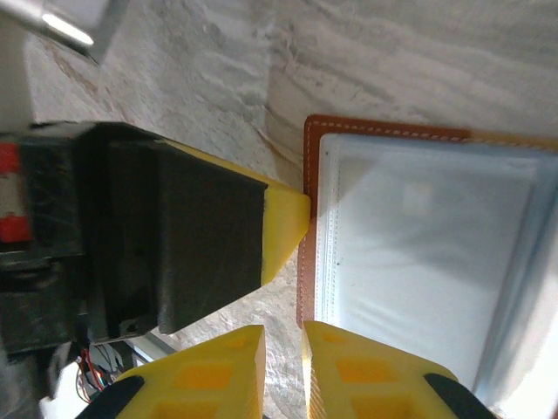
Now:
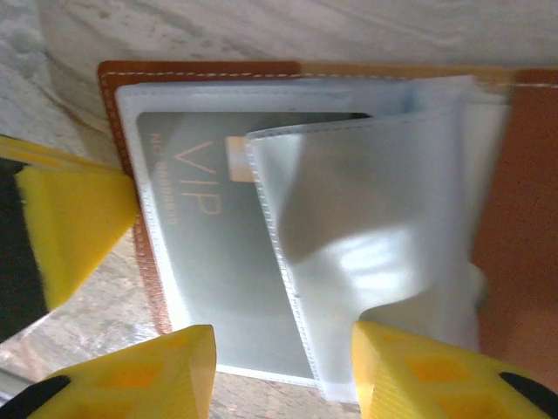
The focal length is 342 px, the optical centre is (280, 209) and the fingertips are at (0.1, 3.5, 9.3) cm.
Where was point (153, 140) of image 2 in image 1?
[347, 177]
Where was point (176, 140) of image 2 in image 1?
[366, 179]
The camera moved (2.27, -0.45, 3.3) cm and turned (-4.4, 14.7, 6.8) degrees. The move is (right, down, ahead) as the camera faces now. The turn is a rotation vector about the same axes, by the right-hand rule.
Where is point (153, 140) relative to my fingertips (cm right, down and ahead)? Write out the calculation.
Match in image 1: (347, 177)
Lens distortion: small
Corrected for the turn = (347, 177) rotated by (4.4, -14.7, -6.8) degrees = (253, 148)
Parallax in x = 253 − 153 = 100 px
Pixels from centre = 253 − 280 = -27 px
Depth = (focal length × move right − pixels from centre × move ahead) / parallax = (342 × 2.27 − (-27) × 3.3) / 100 = (776.34 − (-89.1)) / 100 = 865.44 / 100 = 8.7 cm
Right of the camera = (x − centre x) × depth / focal length = (153 − 280) × 8.7 / 342 = -3.2 cm
Down from the camera = (y − centre y) × depth / focal length = (140 − 209) × 8.7 / 342 = -1.8 cm
From the fingertips = (right, down, depth) − fingertips = (-3.2, -1.8, 8.7) − (0.1, 3.5, 9.3) = (-3.3, -5.3, -0.6) cm
Between the fingers? no
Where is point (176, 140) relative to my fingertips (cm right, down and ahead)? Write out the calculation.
Match in image 1: (366, 179)
Lens distortion: small
Corrected for the turn = (366, 179) rotated by (4.4, -14.7, -6.8) degrees = (271, 149)
Parallax in x = 271 − 176 = 95 px
Pixels from centre = 271 − 280 = -9 px
Depth = (focal length × move right − pixels from centre × move ahead) / parallax = (342 × 2.27 − (-9) × 3.3) / 95 = (776.34 − (-29.7)) / 95 = 806.04 / 95 = 8.5 cm
Right of the camera = (x − centre x) × depth / focal length = (176 − 280) × 8.5 / 342 = -2.6 cm
Down from the camera = (y − centre y) × depth / focal length = (140 − 209) × 8.5 / 342 = -1.7 cm
From the fingertips = (right, down, depth) − fingertips = (-2.6, -1.7, 8.5) − (0.1, 3.5, 9.3) = (-2.7, -5.2, -0.8) cm
Between the fingers? no
